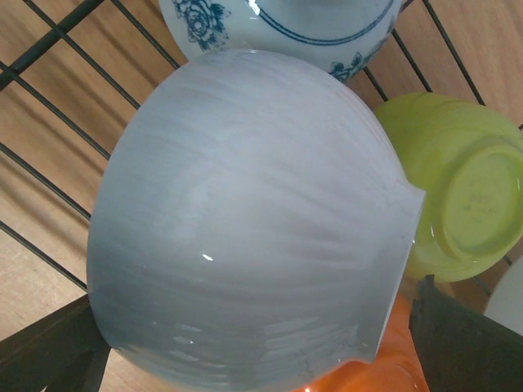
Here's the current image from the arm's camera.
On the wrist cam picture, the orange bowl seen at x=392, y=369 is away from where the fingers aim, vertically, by 0.057 m down.
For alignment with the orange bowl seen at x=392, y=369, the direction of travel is right.
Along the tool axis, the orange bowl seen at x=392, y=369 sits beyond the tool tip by 0.021 m.
